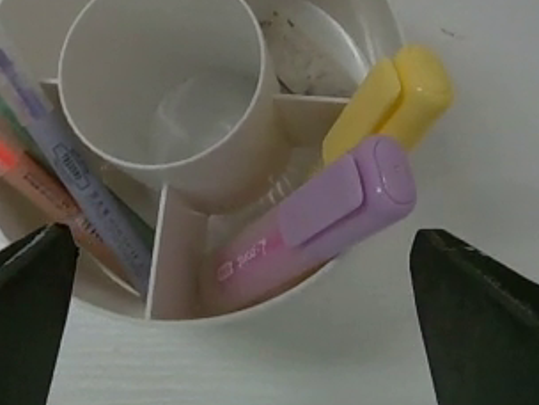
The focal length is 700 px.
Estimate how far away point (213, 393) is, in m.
0.294
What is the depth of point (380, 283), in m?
0.296
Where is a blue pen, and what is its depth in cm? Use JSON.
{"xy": [50, 130], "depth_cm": 22.9}
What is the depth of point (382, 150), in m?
0.187
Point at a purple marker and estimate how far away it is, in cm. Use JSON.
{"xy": [364, 192], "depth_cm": 18.6}
